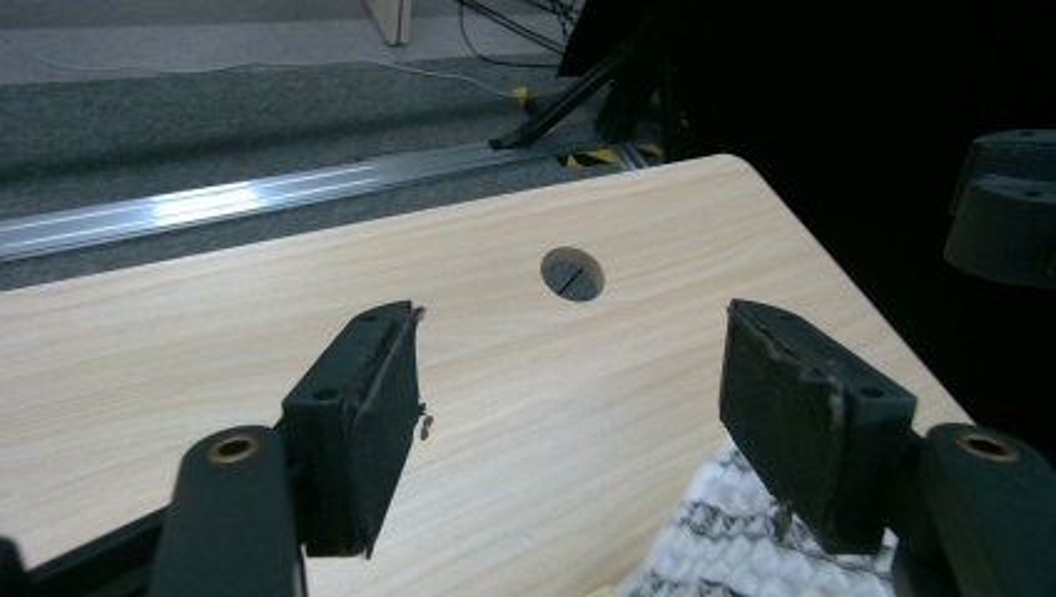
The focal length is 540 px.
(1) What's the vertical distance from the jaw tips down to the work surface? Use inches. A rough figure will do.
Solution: about 8 inches
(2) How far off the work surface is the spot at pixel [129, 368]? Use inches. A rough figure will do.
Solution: about 0 inches
